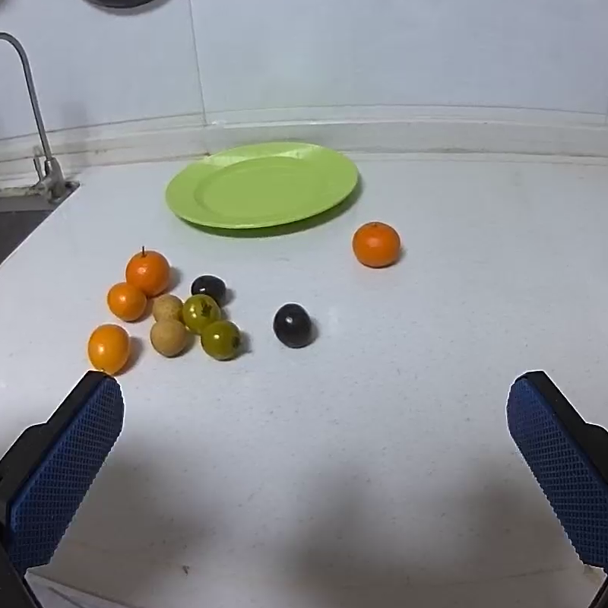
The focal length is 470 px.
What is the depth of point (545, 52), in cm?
53.8
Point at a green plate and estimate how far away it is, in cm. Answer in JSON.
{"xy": [261, 184], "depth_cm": 54.5}
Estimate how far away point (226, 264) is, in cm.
41.8
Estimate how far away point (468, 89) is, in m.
0.579
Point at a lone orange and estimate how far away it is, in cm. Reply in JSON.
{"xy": [375, 245], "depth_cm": 38.6}
